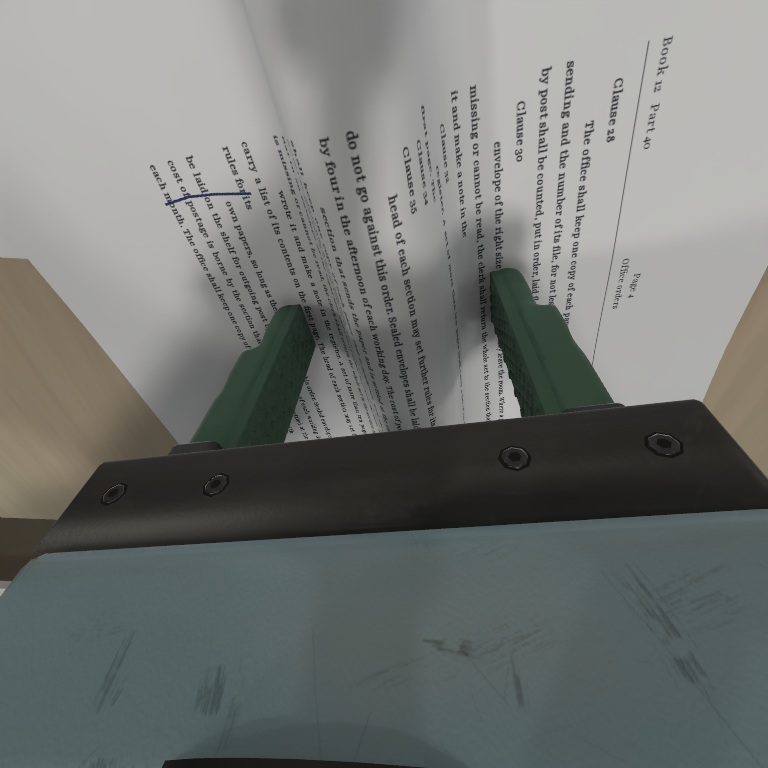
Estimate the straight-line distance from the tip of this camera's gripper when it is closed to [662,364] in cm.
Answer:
11.4

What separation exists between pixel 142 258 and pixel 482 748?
0.538ft

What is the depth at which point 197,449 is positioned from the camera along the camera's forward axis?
0.090 metres

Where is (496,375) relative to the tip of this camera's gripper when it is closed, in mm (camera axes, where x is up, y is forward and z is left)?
(-25, 19, -45)

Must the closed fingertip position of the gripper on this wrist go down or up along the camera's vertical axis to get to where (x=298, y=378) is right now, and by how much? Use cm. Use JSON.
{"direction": "down", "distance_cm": 2.7}

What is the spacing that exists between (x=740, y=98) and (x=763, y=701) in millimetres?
140

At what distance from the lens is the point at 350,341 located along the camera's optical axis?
14.0 centimetres

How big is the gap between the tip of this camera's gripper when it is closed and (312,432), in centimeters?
8.3

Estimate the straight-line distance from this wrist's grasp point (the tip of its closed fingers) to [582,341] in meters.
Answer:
0.077

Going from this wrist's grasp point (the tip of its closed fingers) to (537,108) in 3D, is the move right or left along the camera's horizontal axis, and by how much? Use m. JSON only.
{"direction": "right", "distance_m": 0.038}

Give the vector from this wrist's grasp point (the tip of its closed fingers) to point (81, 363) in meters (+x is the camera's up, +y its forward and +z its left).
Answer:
(-0.019, 0.026, 0.143)

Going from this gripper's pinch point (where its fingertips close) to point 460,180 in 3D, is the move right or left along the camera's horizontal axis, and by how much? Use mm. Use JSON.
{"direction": "right", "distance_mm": 19}

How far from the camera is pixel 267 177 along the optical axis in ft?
0.397

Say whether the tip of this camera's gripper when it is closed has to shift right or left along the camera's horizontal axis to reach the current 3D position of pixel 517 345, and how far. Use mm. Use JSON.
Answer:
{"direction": "right", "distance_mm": 31}

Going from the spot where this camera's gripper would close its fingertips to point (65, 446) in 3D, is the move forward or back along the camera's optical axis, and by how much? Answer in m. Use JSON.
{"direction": "forward", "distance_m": 0.065}

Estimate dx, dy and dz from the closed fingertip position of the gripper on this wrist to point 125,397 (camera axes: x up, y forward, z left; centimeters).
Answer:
(-3.5, 3.8, 13.1)

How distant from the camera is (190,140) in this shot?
0.116 m

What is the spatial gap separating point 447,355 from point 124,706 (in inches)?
4.41

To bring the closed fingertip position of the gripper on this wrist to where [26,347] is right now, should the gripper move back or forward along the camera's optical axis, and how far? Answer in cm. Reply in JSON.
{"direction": "forward", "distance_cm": 2.1}

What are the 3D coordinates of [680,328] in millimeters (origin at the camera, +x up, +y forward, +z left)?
(22, 149, -115)
